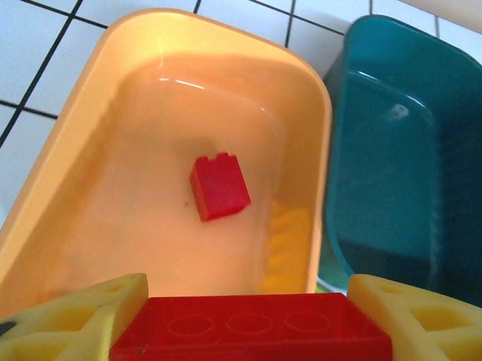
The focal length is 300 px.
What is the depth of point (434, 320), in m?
0.063
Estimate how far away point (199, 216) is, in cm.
22.9
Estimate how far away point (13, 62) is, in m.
0.237
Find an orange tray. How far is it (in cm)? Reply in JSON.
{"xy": [128, 150], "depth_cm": 23.2}
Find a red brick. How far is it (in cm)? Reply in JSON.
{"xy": [252, 331], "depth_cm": 6.4}
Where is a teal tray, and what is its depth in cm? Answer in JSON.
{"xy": [399, 150], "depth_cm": 30.0}
